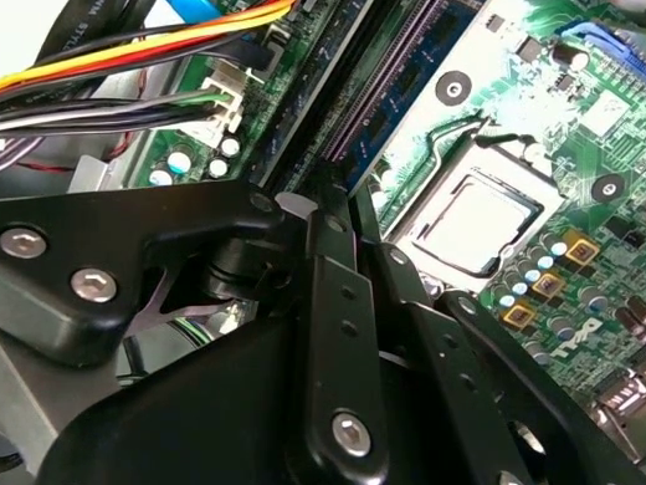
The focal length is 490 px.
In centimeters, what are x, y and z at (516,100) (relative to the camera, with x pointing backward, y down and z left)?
(-16.8, -4.8, -6.5)

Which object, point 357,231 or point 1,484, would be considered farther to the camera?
point 1,484

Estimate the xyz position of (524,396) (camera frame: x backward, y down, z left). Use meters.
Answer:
(-0.105, 0.032, -0.042)

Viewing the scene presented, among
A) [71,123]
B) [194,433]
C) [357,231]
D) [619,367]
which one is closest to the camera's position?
[194,433]

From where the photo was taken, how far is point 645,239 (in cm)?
19.7

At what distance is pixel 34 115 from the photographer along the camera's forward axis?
107 mm

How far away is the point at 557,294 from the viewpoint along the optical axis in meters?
0.214

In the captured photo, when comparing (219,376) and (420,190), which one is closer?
(219,376)

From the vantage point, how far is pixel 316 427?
65mm

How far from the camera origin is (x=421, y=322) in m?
0.101

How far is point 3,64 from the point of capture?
165mm

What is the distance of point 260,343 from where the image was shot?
84 millimetres

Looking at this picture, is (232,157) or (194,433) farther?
(232,157)

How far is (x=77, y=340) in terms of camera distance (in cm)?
6.7

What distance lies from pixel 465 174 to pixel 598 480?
0.365 ft

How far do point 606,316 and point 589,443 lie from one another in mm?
150

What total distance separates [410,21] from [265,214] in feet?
0.262

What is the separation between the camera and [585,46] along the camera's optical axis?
0.518ft

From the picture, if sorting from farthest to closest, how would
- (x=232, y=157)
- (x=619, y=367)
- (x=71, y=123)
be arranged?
(x=619, y=367) → (x=232, y=157) → (x=71, y=123)

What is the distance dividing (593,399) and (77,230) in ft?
0.844

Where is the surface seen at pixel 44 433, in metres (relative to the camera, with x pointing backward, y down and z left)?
(-0.062, 0.025, 0.036)

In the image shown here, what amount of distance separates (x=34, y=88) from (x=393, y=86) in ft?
0.332

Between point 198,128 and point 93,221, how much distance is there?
0.062 m
